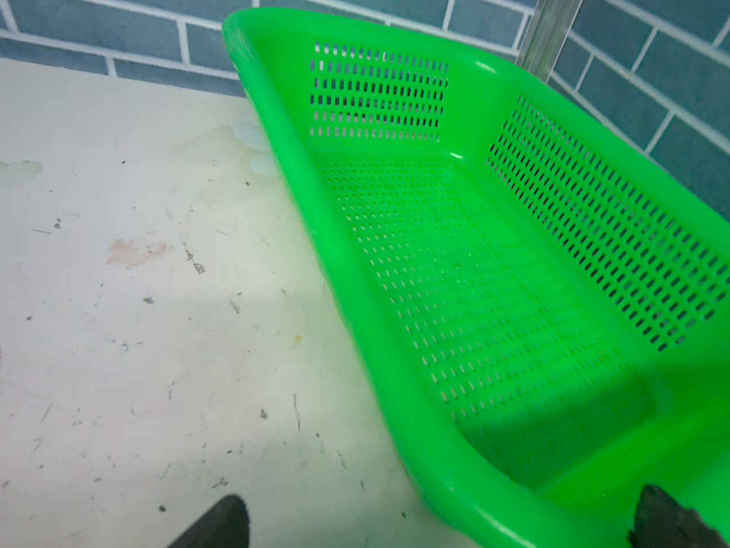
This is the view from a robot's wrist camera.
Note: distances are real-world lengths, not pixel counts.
distance from the spot at pixel (154, 430) to the spot at pixel (448, 385)	14.0 centimeters
the spot at pixel (48, 335) camera distance	21.7 centimeters
farthest of the spot at pixel (154, 430) and the spot at pixel (335, 275)	The spot at pixel (154, 430)
the spot at pixel (448, 385) camera depth	21.1 centimeters
